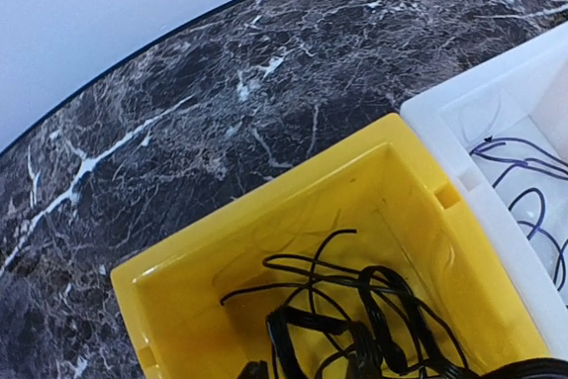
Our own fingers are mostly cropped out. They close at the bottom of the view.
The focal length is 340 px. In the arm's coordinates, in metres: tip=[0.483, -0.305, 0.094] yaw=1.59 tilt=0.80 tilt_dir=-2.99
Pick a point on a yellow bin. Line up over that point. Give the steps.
Yellow bin: pixel (378, 183)
Going straight down, the gripper lands at: (327, 352)
Offset right in the image ~ 0.026 m
Offset up in the image ~ 0.070 m
Image right, in the arm's axes = (cos(yaw), sin(yaw)) = (cos(1.59), sin(1.59)) = (-0.019, 1.000)
Image up, in the arm's axes = (-sin(yaw), cos(yaw)) = (-1.000, -0.019)
Move = offset right * image right + offset up * image up = 0.026 * (-0.019, 1.000) + 0.070 * (-1.000, -0.019) = (-0.070, 0.025) m
Goal = tip + move = (0.483, -0.305) + (-0.070, 0.025) = (0.413, -0.280) m
Distance to move = sqrt((-0.070)**2 + 0.025**2) = 0.074 m
Lined up before the move (within 0.02 m)? 0.074 >= 0.02, so no
